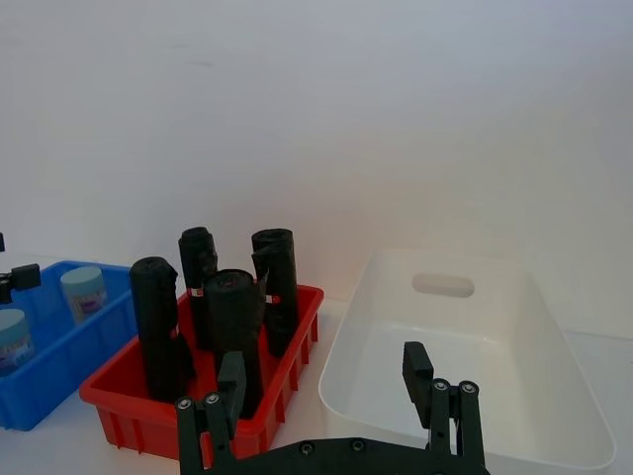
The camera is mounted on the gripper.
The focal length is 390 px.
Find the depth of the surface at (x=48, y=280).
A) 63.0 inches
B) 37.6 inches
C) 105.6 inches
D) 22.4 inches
D
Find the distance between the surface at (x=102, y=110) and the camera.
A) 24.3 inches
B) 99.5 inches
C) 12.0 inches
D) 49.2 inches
A
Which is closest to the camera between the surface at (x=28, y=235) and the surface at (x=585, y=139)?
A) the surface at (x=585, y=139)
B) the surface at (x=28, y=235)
A
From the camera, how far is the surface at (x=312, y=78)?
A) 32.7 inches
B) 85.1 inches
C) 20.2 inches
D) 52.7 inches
C
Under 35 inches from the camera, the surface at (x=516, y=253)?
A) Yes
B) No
A
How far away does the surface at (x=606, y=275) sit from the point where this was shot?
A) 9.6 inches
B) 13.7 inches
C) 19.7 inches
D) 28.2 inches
C
